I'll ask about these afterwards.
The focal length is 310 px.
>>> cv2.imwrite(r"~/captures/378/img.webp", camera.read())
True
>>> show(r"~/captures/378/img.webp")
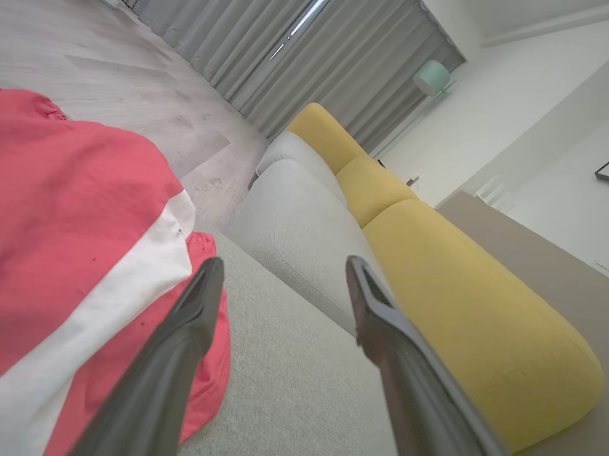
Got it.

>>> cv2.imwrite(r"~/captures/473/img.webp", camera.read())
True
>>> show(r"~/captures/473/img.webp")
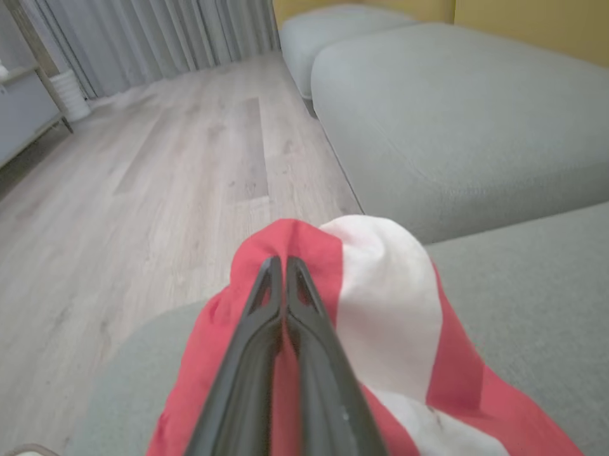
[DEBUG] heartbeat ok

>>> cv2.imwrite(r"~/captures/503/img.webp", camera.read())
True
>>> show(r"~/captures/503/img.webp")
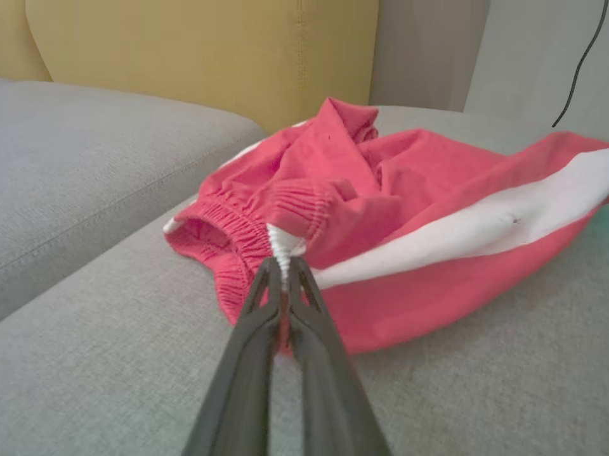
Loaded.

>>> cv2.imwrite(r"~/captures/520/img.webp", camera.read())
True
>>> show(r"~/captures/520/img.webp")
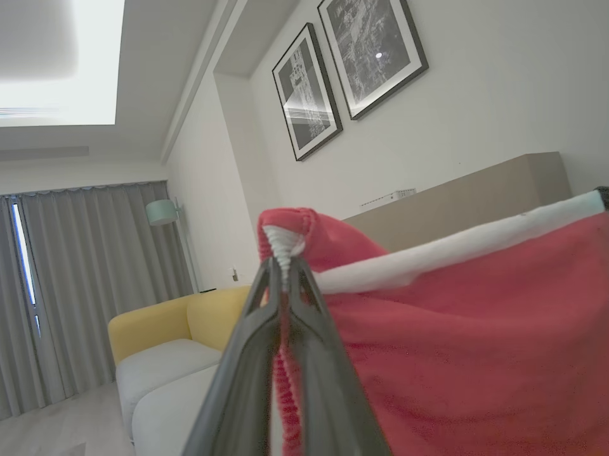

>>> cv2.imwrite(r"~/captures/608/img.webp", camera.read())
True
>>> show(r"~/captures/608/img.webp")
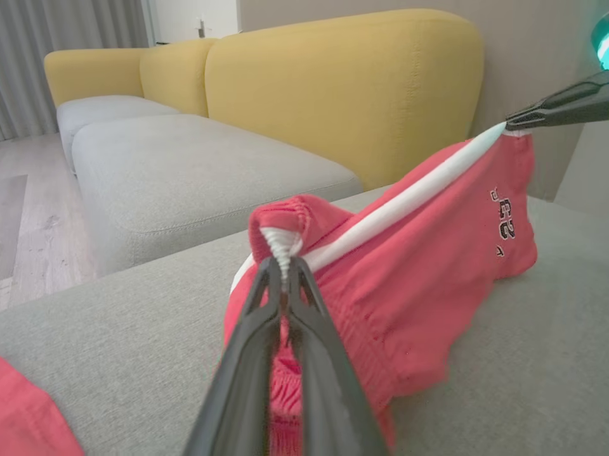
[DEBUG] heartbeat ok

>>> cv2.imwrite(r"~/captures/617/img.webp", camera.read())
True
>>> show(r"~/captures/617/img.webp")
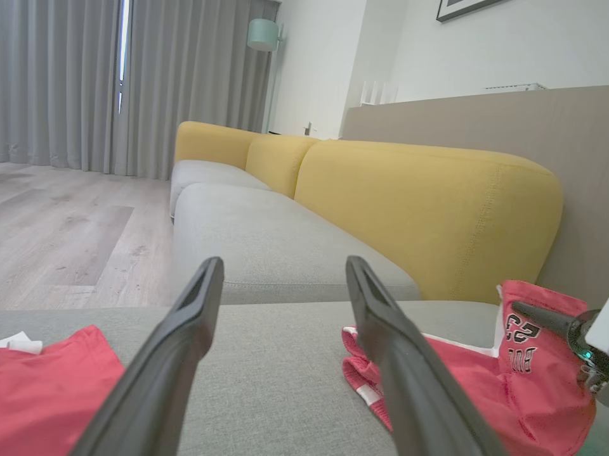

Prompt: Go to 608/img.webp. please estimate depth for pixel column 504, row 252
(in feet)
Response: 0.9 ft from the camera.

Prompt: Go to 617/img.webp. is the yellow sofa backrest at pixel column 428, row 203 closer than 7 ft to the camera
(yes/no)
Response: Yes

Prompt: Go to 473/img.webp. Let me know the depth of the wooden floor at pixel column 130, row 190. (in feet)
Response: About 4.5 ft from the camera.

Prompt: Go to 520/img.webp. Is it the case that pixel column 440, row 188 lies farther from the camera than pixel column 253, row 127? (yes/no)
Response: No

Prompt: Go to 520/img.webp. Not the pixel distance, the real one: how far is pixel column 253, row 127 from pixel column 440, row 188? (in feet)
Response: My estimate is 5.0 ft.

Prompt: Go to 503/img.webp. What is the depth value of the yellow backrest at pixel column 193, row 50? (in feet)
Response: Estimated at 2.1 ft.

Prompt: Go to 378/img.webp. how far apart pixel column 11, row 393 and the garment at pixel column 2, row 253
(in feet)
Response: Estimated: 0.2 ft.

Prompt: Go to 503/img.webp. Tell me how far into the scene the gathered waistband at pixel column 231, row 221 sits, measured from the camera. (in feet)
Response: It's roughly 0.6 ft from the lens.

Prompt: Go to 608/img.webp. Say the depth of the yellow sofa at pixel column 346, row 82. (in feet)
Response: It's about 2.6 ft away.

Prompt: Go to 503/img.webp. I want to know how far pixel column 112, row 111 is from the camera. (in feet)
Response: Somewhere near 1.8 ft.

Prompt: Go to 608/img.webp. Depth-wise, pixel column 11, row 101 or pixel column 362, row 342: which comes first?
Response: Pixel column 362, row 342 sits closer.

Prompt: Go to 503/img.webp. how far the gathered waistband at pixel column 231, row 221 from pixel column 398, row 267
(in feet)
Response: roughly 0.3 ft

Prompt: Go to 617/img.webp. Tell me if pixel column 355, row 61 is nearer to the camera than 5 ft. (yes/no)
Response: No

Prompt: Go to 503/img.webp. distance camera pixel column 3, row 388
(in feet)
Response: 0.5 ft, roughly.

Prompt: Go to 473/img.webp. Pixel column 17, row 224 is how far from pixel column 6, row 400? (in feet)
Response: It comes to 3.2 ft.

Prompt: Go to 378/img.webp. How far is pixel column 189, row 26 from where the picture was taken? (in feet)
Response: 10.1 ft or so.

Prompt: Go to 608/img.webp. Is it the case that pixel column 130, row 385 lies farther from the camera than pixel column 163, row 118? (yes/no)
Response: No

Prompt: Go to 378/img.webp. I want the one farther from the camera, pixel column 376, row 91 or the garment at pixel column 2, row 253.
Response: I think pixel column 376, row 91.

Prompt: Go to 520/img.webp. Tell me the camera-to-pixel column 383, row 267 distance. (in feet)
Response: Looks like 0.4 ft.

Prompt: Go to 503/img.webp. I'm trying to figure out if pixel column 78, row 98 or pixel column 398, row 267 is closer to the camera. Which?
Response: The closer one is pixel column 398, row 267.

